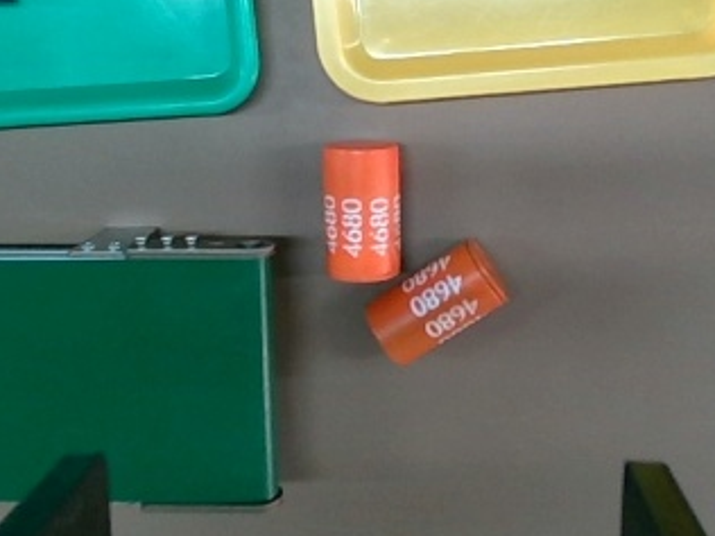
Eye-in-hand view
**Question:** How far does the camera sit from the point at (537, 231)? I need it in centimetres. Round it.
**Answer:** ~55 centimetres

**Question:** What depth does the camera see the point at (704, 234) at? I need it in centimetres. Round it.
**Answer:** ~54 centimetres

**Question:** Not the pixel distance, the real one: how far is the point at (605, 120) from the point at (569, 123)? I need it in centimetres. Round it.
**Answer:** ~2 centimetres

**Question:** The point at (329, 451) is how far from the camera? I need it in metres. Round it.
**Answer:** ~0.60 metres

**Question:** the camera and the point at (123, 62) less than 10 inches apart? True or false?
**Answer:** false

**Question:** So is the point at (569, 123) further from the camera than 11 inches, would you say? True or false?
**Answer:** true

